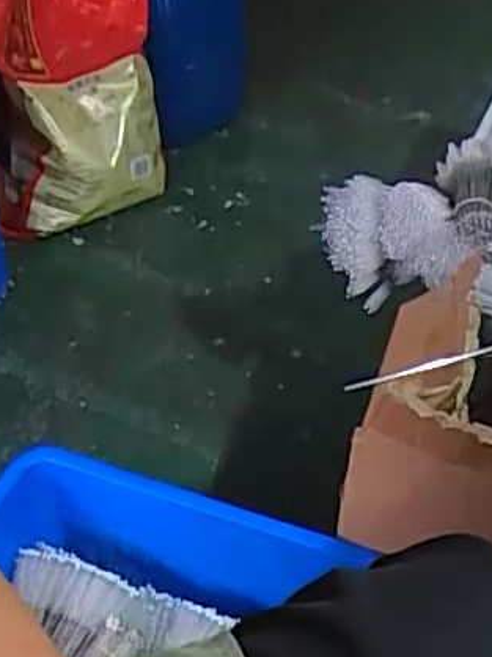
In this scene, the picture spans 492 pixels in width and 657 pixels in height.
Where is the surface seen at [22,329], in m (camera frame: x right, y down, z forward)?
(-0.365, 0.001, 1.491)

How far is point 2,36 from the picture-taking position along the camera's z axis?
1.443m

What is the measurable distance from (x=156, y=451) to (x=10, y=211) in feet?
1.818

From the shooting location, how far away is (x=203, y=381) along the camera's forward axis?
142.1 cm

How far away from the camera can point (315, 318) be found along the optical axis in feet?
4.907

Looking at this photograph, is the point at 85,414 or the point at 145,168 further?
the point at 145,168

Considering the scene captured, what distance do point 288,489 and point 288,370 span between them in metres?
0.192

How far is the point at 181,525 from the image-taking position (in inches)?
38.68

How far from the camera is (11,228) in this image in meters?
1.614

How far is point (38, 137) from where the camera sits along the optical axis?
1.550 m

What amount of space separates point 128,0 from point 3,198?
40.5 centimetres

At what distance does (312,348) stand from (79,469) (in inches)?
22.35

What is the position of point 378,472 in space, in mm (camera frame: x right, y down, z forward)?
(124, 135, 836)

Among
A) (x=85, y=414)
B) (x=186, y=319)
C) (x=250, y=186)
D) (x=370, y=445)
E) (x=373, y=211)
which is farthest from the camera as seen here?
(x=250, y=186)

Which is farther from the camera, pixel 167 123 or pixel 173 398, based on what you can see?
pixel 167 123

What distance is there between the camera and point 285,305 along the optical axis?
5.100ft

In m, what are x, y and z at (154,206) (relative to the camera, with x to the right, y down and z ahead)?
(-0.171, -0.229, 1.697)

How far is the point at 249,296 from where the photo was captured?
63.06 inches

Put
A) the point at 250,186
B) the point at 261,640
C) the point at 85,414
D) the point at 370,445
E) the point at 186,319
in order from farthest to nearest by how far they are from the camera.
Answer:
the point at 250,186, the point at 186,319, the point at 85,414, the point at 370,445, the point at 261,640

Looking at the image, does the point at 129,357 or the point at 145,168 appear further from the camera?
the point at 145,168

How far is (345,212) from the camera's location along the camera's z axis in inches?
45.02

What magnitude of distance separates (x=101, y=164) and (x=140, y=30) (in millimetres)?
241

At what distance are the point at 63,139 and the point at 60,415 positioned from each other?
19.04 inches
